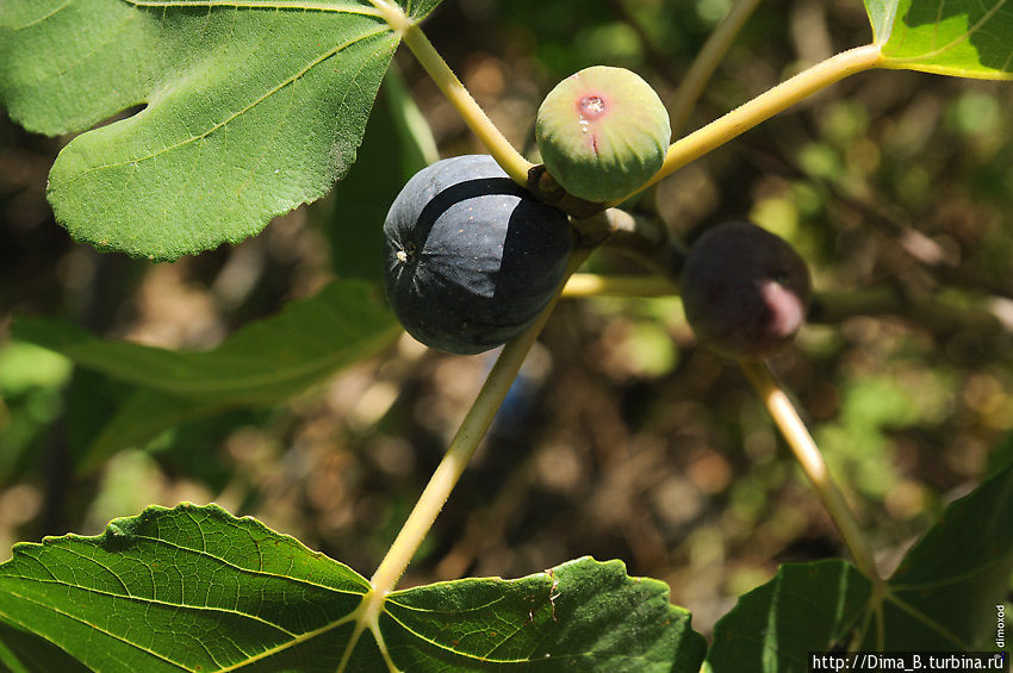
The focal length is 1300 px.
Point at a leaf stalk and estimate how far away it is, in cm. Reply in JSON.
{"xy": [812, 463], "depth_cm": 30.6}
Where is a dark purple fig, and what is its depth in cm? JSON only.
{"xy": [470, 255], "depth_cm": 26.5}
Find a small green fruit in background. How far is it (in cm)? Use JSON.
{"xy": [602, 132], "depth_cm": 25.0}
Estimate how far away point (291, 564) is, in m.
0.27
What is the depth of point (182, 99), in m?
0.28
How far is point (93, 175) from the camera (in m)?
0.28
